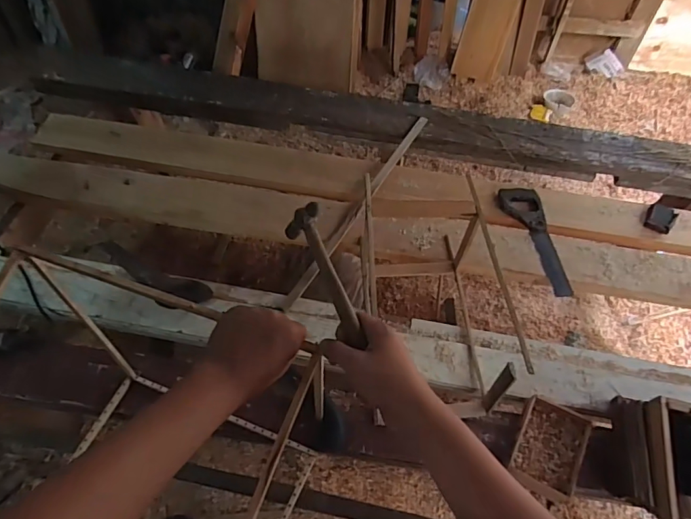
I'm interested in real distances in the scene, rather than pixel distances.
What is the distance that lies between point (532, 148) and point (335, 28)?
44.16 inches

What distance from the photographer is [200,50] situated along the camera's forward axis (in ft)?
7.468

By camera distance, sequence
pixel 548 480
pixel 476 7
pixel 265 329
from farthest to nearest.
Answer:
1. pixel 476 7
2. pixel 548 480
3. pixel 265 329

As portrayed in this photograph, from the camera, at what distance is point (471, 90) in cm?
214.3

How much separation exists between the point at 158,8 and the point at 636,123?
233.5cm

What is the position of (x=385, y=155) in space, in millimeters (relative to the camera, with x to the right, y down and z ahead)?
(116, -301, 1337)

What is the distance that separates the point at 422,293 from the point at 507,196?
0.450 meters

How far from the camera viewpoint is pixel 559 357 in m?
0.957

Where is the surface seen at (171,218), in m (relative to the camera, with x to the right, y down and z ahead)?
(-0.449, -0.105, 1.204)

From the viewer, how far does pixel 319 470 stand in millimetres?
1327

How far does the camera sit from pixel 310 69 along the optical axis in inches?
81.08

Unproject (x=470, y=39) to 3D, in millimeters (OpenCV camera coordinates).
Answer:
(561, -984, 2056)

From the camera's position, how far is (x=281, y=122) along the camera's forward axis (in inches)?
53.40

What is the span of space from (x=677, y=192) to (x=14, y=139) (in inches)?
103.41

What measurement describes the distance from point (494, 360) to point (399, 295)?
1.865 feet

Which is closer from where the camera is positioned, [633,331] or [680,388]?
[680,388]

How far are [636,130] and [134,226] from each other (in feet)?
7.515

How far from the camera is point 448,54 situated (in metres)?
2.134

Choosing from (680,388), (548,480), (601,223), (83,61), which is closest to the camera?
(548,480)

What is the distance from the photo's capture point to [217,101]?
139.8 cm

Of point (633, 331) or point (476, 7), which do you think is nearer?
point (633, 331)

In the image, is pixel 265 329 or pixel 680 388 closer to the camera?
pixel 265 329

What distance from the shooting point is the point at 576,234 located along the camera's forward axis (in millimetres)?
1217
